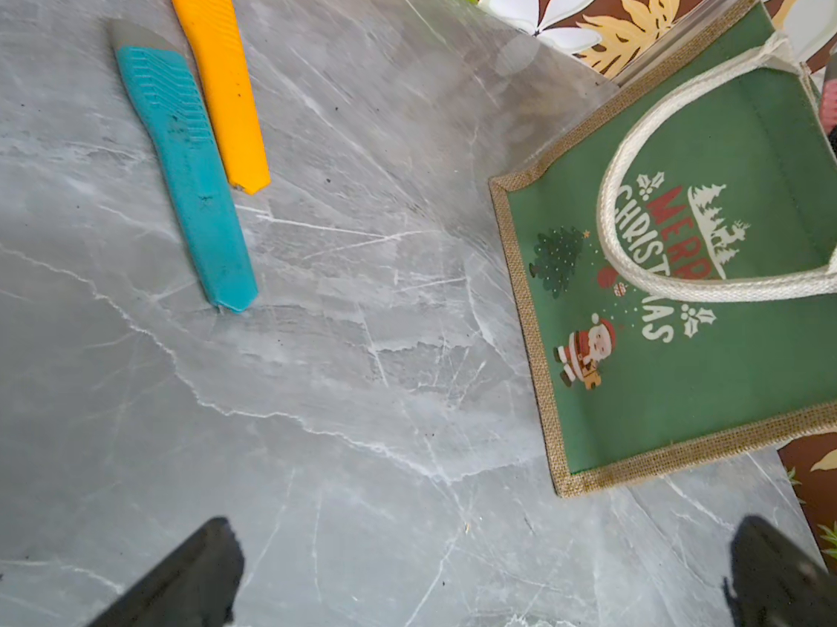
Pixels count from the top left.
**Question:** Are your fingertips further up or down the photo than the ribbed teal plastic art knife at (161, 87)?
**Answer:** The fingertips are further down in the photo.

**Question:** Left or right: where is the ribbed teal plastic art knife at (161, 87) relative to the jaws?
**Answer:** Confirmed: left.

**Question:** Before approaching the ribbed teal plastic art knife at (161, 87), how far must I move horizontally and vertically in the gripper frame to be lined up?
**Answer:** Shift 0.168 metres to the left and 0.049 metres up.

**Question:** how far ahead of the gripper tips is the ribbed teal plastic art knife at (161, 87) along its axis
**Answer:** Approximately 0.211 metres.

